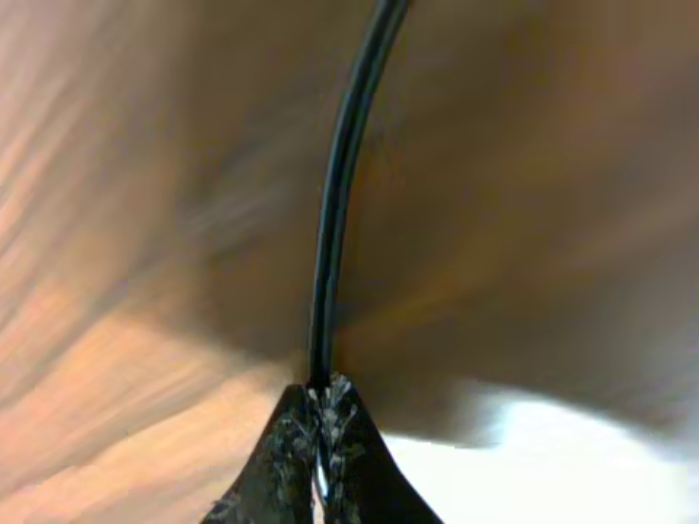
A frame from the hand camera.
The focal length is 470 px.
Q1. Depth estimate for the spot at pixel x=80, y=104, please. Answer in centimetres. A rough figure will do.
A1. 9 centimetres

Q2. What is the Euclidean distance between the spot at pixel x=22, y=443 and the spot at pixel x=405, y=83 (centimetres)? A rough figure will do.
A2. 14 centimetres

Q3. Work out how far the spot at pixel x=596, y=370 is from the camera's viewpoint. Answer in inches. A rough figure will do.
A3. 3 inches

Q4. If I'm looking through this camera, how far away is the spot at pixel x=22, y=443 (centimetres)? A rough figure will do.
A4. 13 centimetres

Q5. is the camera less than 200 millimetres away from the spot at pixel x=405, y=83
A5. Yep

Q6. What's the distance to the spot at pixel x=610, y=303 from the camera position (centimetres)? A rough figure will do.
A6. 8 centimetres

